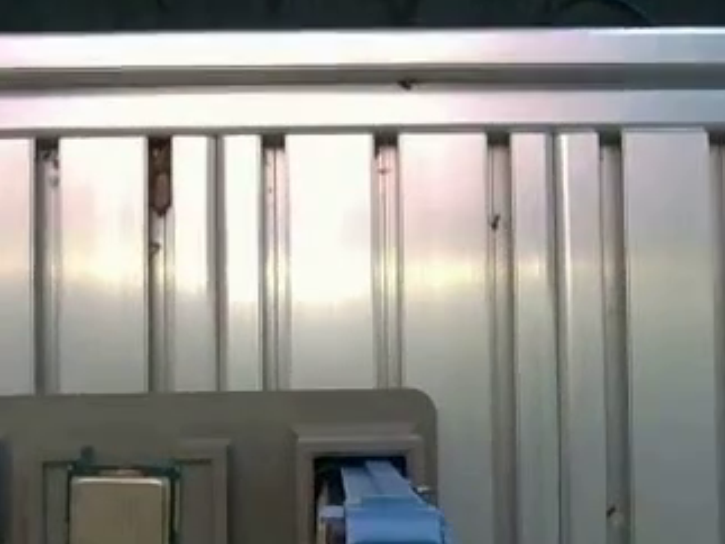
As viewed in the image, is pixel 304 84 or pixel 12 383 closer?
pixel 12 383

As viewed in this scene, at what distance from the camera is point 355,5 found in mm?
1206

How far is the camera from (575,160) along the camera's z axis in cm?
32.4

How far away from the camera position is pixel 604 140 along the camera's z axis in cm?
32.9

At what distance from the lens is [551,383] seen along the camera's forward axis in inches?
12.35

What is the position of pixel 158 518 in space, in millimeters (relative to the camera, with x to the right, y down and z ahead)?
(-66, 80, 280)

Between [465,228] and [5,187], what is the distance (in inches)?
6.42

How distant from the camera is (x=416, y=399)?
0.995 ft

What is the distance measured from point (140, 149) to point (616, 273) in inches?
6.88

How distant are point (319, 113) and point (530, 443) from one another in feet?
0.45

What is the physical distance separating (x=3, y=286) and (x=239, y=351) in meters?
0.09

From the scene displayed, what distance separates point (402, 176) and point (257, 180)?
0.05 meters

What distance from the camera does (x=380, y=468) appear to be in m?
0.24

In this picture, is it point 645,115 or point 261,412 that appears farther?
point 645,115

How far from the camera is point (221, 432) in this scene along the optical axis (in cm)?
29.7

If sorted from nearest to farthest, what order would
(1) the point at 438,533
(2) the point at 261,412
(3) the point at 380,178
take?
(1) the point at 438,533, (2) the point at 261,412, (3) the point at 380,178

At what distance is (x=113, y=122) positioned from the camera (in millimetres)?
318

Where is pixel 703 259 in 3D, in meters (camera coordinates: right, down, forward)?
(0.121, -0.004, 0.321)

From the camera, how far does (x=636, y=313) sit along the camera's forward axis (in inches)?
12.53

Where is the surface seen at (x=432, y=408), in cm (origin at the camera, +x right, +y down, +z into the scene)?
(2.4, 4.7, 30.4)

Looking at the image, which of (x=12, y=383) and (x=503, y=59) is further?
(x=503, y=59)

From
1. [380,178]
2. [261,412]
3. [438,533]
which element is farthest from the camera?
[380,178]

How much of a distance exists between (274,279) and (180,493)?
0.08 m
